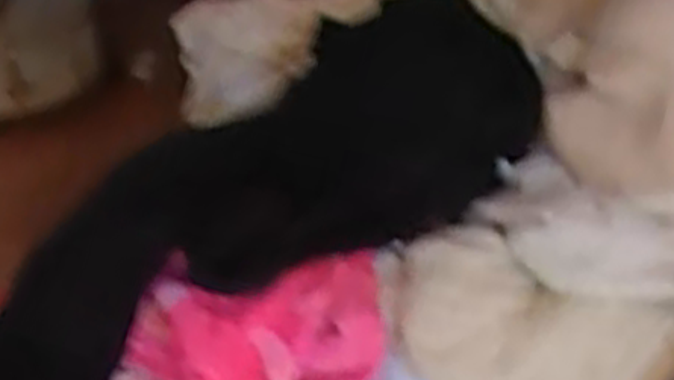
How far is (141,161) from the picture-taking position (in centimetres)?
114.5

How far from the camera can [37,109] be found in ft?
6.337

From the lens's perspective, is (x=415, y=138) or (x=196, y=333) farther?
(x=415, y=138)

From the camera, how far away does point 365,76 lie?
41.82 inches

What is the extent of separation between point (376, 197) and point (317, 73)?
124 millimetres

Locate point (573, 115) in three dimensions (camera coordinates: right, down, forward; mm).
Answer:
(199, -62, 1042)

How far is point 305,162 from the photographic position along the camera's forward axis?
1.095 m

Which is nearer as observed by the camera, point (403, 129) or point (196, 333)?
point (196, 333)

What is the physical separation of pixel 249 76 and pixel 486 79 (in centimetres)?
24.7

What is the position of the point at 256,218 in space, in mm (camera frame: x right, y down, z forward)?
(-72, 26, 1081)

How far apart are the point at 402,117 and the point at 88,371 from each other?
1.165ft

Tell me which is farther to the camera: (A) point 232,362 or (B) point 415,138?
(B) point 415,138

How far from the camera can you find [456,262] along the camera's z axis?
1017 millimetres

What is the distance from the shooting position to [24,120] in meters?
1.962

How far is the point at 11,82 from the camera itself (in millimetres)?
1901

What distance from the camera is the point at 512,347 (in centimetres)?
97.2

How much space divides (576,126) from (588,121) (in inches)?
0.41

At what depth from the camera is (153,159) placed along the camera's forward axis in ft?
3.748

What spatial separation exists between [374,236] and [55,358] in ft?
1.010

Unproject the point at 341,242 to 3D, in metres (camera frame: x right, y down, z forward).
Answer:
(0.004, 0.047, 1.075)

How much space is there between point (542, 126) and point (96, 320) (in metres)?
0.423
